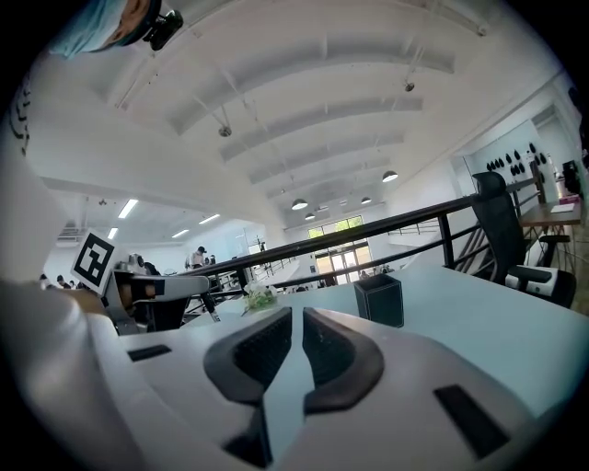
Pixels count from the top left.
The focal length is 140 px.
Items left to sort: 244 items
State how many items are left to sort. 244 items are left.
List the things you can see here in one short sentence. There is a table with a dark square container and a small green plant, an office chair, a railing, a black-and-white marker, ceiling lights and a gripper.
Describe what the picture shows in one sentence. A fisheye view from a gripper looks over a pale tabletop toward a dark railing and a large white room with a curved ceiling.
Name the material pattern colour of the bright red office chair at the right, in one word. Black
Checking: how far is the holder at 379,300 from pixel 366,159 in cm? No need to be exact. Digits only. 607
